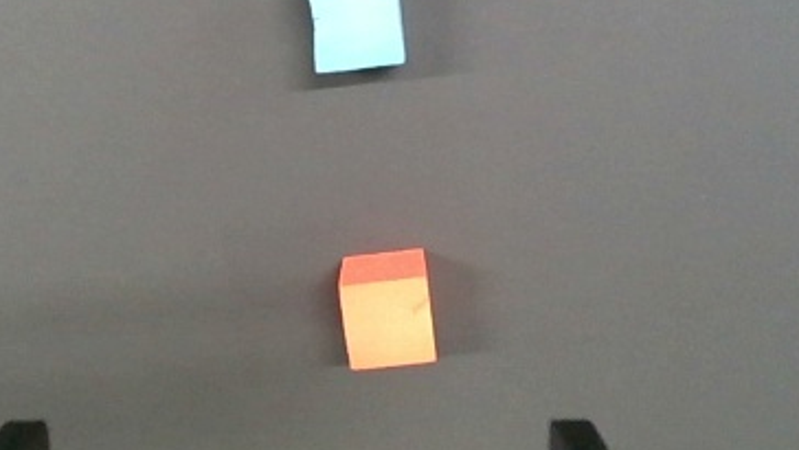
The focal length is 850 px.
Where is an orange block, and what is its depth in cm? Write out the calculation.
Pixel: (385, 290)
Edges: (380, 252), (392, 366)
Apparent size = sqrt((392 - 380)^2 + (366 - 252)^2) = 115 px
Physical size ≈ 8.3 cm
Distance = focal length * physical size / apparent size = 850 * 8.3 / 115 = 61.3 cm
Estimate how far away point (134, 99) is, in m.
0.626
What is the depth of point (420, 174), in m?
0.626
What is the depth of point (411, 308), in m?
0.585
